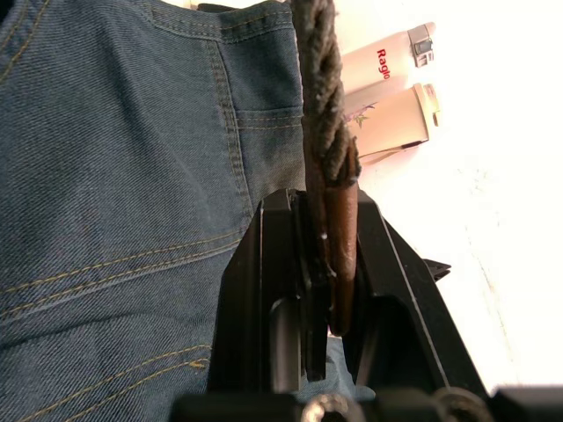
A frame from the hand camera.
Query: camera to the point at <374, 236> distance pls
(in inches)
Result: 2.7 in
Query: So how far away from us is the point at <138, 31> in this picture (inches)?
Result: 7.6 in
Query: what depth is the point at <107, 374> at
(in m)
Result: 0.137 m
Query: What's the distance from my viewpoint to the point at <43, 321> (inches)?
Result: 4.8 in
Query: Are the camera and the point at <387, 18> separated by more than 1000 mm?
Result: no
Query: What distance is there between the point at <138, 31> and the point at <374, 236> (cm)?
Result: 18.9 cm
